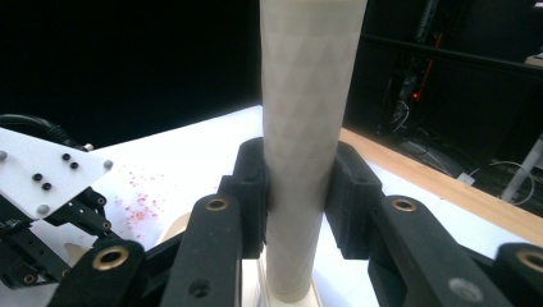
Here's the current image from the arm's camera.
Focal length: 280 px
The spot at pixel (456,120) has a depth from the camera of 1.61m.
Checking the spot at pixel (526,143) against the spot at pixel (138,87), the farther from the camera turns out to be the spot at pixel (526,143).
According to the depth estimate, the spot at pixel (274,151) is 0.08m from the camera.
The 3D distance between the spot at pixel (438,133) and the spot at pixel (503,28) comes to 0.63m.
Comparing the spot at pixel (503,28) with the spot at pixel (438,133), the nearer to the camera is the spot at pixel (503,28).
